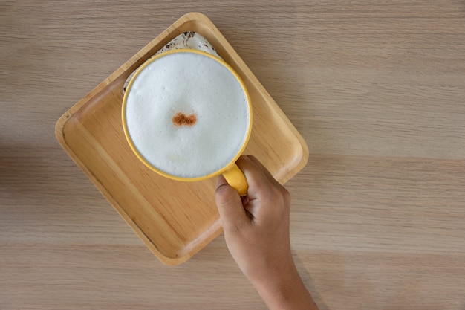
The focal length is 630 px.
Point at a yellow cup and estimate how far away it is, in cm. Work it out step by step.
Position in the image: (227, 168)
Edge pixels: (141, 65), (246, 190)
Size in the image = √((246 − 141)² + (190 − 65)²) = 163 px
Actual size ≈ 14.6 cm
Distance = focal length × actual size / size in the image = 630 × 14.6 / 163 = 56.4 cm
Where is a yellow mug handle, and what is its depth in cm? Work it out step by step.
Position in the image: (236, 179)
Edge pixels: (229, 168), (246, 195)
Size in the image = √((246 − 229)² + (195 − 168)²) = 32 px
Actual size ≈ 2.8 cm
Distance = focal length × actual size / size in the image = 630 × 2.8 / 32 = 55.1 cm
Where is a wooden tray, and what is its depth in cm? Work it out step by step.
Position in the image: (156, 193)
Edge pixels: (85, 171), (294, 128)
Size in the image = √((294 − 85)² + (171 − 128)²) = 213 px
Actual size ≈ 22.1 cm
Distance = focal length × actual size / size in the image = 630 × 22.1 / 213 = 65.4 cm
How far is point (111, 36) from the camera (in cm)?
66.2
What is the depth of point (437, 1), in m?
0.671
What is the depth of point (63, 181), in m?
0.674
